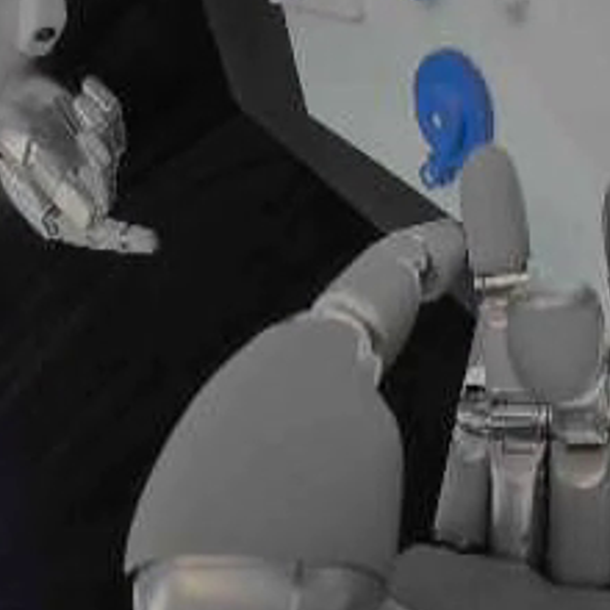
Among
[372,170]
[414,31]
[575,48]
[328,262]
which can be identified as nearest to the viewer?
[575,48]

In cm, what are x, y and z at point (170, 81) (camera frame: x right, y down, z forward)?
(-49.3, -60.3, 123.8)

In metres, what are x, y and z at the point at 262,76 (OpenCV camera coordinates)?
(-0.070, -0.249, 0.501)

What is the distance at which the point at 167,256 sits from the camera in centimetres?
93.6

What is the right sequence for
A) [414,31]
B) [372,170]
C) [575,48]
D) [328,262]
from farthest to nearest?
[328,262]
[372,170]
[414,31]
[575,48]

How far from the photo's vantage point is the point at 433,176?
252 mm

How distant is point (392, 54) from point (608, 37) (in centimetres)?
15.9

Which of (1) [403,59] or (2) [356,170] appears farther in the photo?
(2) [356,170]

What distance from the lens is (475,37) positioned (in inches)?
6.97

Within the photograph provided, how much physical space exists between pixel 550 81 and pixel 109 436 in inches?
32.68

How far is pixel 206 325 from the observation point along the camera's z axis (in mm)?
778

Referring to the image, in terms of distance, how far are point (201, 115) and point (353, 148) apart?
1124mm

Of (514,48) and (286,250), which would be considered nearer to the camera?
(514,48)

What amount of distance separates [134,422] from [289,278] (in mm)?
383

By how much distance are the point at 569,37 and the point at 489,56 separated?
2.08 inches

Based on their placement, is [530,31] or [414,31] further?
[414,31]

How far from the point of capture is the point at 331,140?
15.86 inches

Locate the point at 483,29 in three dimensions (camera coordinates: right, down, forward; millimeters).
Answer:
(87, -122, 169)

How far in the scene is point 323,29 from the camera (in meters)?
0.302

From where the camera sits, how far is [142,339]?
81.9 centimetres

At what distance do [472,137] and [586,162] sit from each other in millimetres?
72

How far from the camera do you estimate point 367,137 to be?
0.334 m

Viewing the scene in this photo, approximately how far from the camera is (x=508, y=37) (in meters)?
0.158
